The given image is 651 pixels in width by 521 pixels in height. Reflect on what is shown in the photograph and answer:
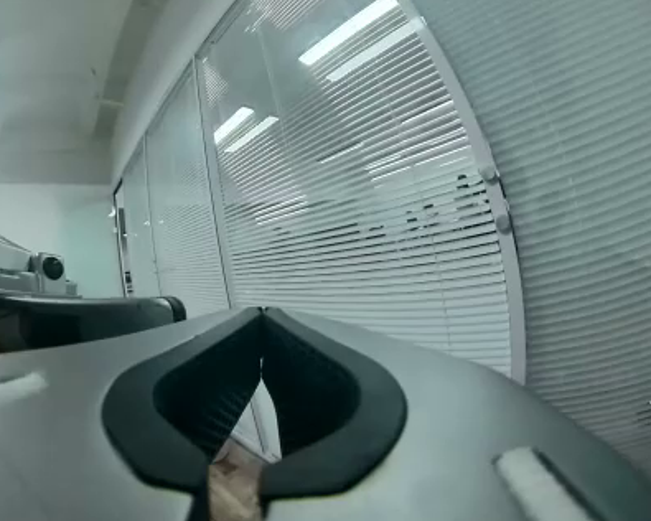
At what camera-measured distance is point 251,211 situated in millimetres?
932

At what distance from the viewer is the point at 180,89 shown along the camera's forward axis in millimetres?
1105

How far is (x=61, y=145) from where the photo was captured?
192.9 centimetres

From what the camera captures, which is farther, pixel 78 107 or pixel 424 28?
pixel 78 107

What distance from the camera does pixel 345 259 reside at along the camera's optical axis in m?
0.743

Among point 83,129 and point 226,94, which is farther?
point 83,129

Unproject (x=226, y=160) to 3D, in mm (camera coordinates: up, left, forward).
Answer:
(427, 426, 961)

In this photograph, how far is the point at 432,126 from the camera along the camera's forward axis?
52.5cm

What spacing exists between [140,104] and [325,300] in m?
2.307

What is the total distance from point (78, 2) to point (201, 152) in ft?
6.308

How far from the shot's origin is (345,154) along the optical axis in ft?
2.184

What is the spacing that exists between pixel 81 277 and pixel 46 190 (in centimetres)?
128.4

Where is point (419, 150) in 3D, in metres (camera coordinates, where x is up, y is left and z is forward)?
(0.251, -0.236, 0.560)

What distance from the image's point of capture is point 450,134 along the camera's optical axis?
50.7 centimetres

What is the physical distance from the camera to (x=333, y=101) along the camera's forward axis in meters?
0.640

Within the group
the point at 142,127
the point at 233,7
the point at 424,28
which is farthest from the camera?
the point at 142,127

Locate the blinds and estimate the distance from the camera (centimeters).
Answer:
(401, 190), 61.2 centimeters

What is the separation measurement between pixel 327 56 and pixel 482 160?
54.0cm
